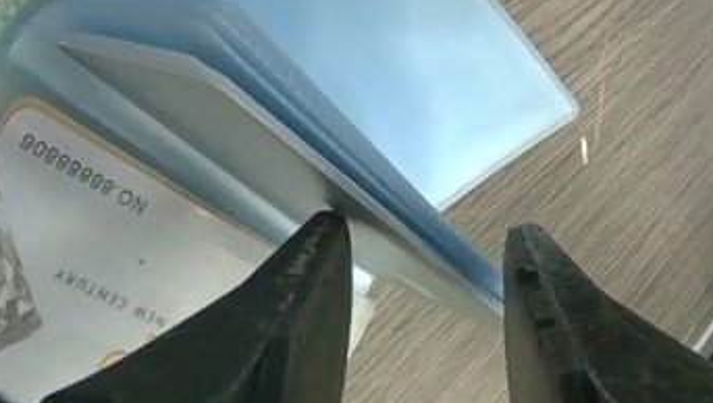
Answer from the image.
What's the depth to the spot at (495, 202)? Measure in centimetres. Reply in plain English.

It's roughly 24.4 centimetres from the lens.

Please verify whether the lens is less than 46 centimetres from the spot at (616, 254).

yes

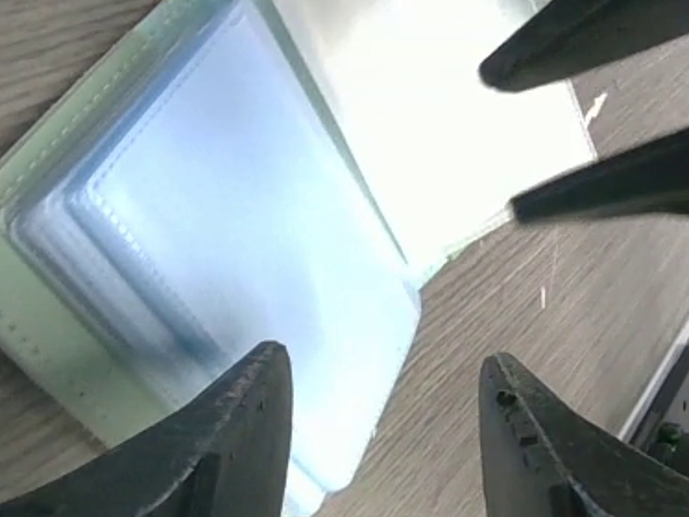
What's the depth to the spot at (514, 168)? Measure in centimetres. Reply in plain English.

It's roughly 24.3 centimetres from the lens.

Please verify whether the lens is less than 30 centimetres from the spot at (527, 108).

yes

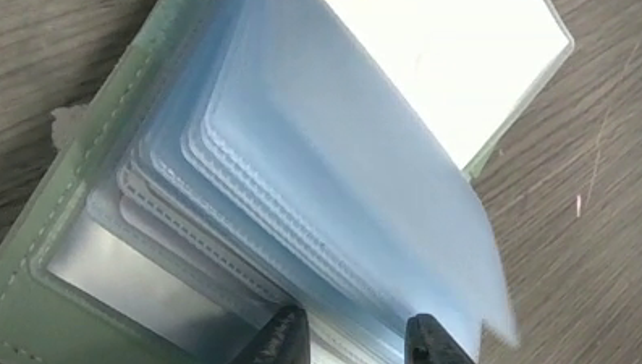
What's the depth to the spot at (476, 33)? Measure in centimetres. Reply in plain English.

It's roughly 19.5 centimetres from the lens.

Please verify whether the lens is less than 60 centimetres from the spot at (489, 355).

yes

